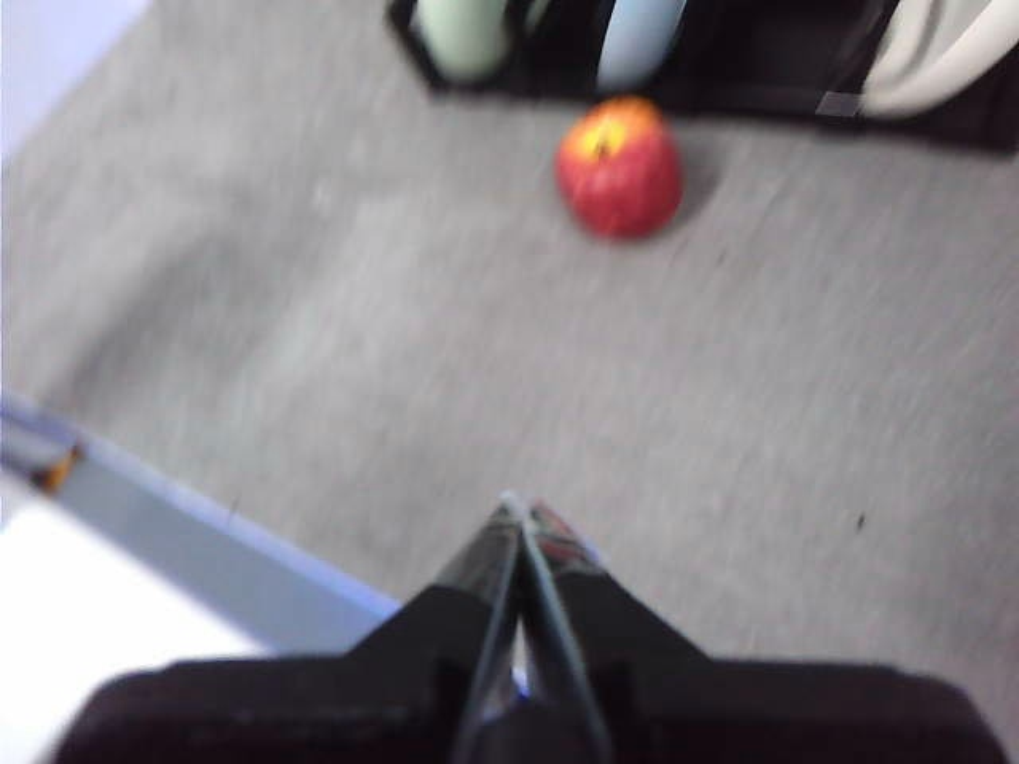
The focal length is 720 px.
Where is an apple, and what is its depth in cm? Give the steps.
Position in the image: (616, 159)
Endpoints: (591, 112), (650, 232)
Apparent span = sqrt((650 - 591)^2 + (232 - 112)^2) = 134 px
Physical span: about 7.5 cm
Distance = focal length * physical span / apparent span = 720 * 7.5 / 134 = 40.3 cm
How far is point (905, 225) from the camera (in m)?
0.384
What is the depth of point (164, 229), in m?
0.606
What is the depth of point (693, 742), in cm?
5.4
